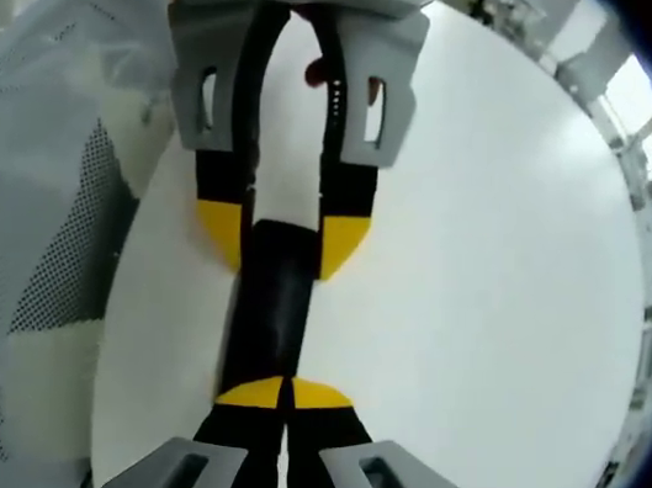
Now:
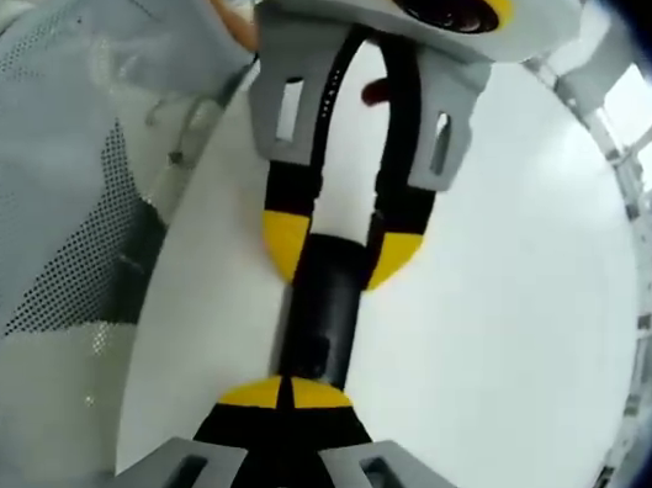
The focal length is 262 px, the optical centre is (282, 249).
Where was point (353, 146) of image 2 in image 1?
[309, 132]
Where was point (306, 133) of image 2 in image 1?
[224, 120]
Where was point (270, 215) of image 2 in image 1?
[204, 204]
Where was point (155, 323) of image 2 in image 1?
[121, 313]
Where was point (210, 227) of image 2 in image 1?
[167, 222]
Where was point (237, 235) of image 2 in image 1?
[190, 229]
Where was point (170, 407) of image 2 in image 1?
[136, 392]
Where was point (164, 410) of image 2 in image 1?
[131, 395]
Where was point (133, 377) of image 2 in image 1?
[105, 364]
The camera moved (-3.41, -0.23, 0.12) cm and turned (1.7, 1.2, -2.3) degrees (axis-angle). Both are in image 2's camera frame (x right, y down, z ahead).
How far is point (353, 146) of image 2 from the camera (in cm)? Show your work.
Same point in image 1: (309, 132)
Lens distortion: too large to triangulate
Depth by eye ≈ 18.1 cm
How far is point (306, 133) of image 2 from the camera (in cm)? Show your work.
Same point in image 1: (224, 120)
Lens distortion: too large to triangulate
Depth by eye ≈ 9.7 cm
